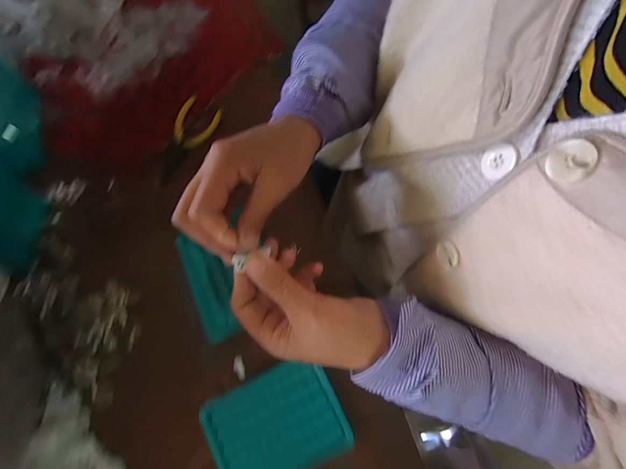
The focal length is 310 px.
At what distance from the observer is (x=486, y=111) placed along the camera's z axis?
0.20 metres

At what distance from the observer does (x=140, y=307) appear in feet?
1.20

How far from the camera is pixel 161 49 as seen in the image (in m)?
0.45

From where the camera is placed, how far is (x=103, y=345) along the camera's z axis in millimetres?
346

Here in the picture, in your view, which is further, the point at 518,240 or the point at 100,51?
the point at 100,51

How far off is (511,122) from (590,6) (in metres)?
0.06

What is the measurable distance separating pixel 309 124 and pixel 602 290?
8.72 inches

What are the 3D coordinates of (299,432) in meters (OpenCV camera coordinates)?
(-0.014, 0.200, 0.316)

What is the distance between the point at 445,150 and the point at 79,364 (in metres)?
0.42

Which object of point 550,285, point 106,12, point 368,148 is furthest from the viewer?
point 106,12

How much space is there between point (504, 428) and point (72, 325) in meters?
0.43

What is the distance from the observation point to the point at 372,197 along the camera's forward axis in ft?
1.21

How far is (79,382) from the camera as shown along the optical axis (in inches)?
13.40

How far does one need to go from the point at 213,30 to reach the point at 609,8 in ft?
1.49

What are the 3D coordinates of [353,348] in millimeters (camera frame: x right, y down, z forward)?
(29, 82, 225)

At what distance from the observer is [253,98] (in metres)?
0.44

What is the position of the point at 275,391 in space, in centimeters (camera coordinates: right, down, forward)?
(-3.9, 16.3, 32.4)

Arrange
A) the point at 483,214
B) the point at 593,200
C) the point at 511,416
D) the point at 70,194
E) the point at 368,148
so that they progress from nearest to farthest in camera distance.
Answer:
the point at 593,200
the point at 483,214
the point at 511,416
the point at 368,148
the point at 70,194

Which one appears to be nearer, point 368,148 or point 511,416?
point 511,416

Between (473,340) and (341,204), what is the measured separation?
0.820 feet

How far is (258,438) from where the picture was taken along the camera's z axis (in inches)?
12.54

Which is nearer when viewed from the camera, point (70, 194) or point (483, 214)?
point (483, 214)

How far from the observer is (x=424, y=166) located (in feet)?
0.85
